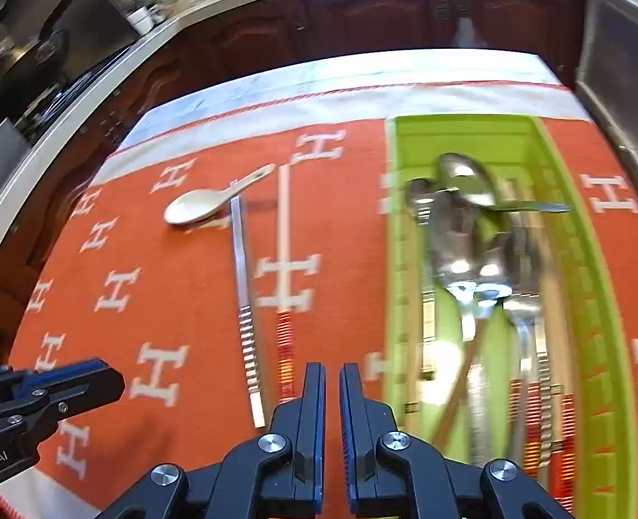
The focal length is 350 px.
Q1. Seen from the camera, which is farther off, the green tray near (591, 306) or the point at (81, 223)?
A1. The point at (81, 223) is more distant.

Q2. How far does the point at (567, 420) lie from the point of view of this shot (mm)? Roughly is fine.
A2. Somewhere near 130 millimeters.

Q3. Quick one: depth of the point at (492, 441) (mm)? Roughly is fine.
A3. I'd say 142 millimeters.

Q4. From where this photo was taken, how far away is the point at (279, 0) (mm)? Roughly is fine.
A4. I'd say 709 millimeters.

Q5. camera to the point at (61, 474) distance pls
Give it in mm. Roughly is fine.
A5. 191 millimeters from the camera.

